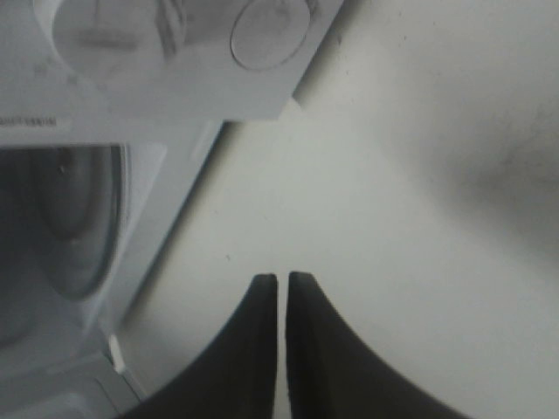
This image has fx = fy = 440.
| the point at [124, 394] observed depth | 16.5 inches |
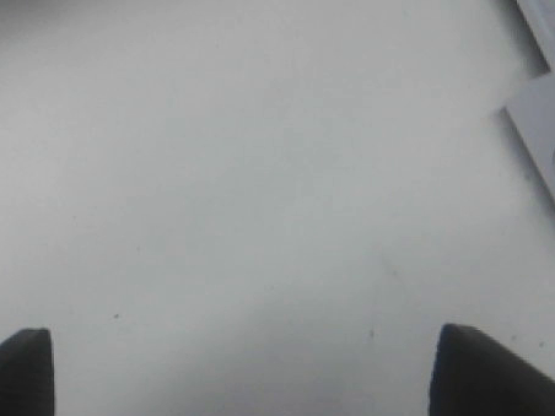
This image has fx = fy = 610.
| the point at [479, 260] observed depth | 12.7 inches |
